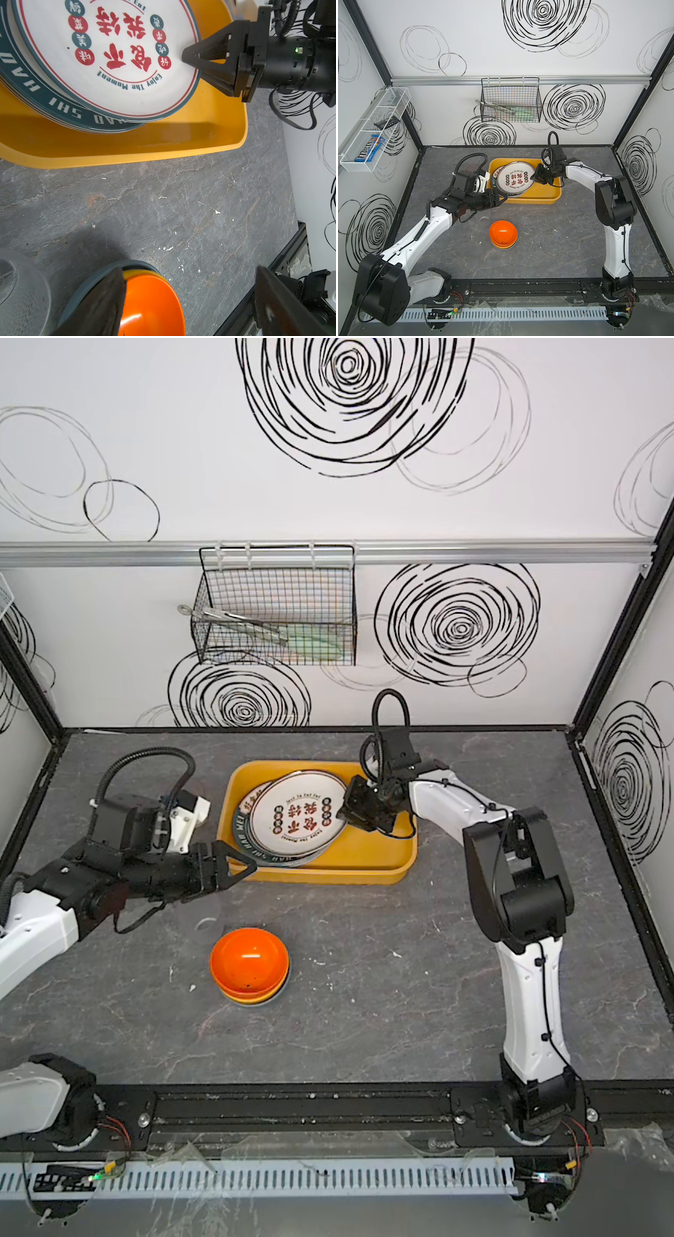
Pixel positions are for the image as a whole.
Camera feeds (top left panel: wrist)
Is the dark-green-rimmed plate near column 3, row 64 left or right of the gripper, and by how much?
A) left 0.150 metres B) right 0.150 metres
A)

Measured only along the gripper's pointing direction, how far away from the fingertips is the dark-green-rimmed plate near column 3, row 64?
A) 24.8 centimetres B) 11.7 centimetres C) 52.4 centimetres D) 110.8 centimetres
B)

